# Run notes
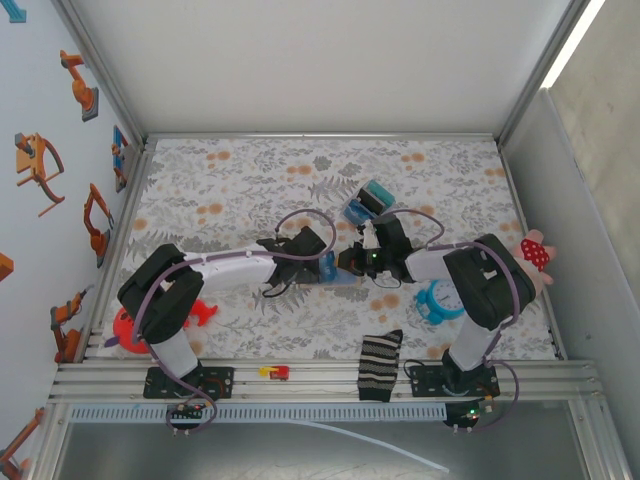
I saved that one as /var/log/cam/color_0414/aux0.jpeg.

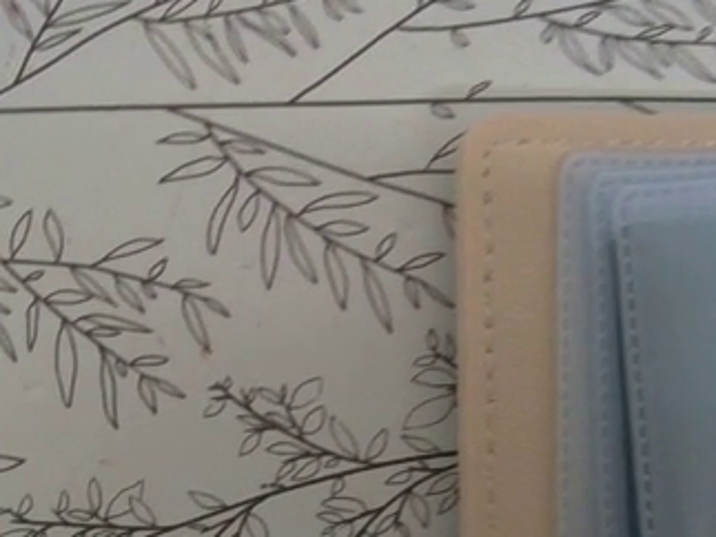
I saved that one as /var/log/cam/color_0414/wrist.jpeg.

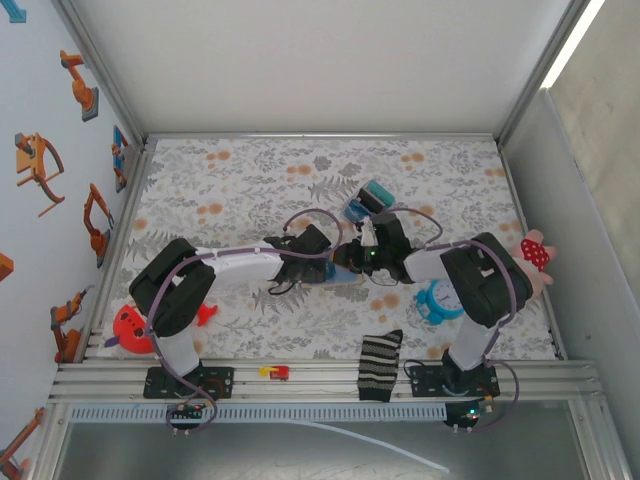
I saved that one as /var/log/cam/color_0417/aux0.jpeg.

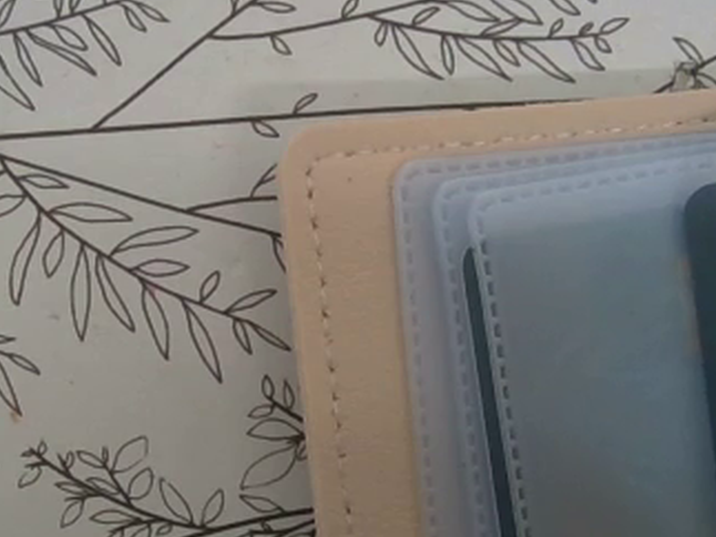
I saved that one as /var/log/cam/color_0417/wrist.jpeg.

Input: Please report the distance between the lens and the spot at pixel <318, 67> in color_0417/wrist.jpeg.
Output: 100 millimeters
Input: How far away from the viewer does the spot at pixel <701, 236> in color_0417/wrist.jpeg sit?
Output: 105 millimeters
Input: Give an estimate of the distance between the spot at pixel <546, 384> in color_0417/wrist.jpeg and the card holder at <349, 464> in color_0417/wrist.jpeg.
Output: 25 millimeters
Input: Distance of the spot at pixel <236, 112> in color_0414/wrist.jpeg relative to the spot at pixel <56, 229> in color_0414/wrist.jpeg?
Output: 27 millimeters
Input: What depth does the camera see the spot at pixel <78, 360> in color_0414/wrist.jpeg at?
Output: 108 millimeters
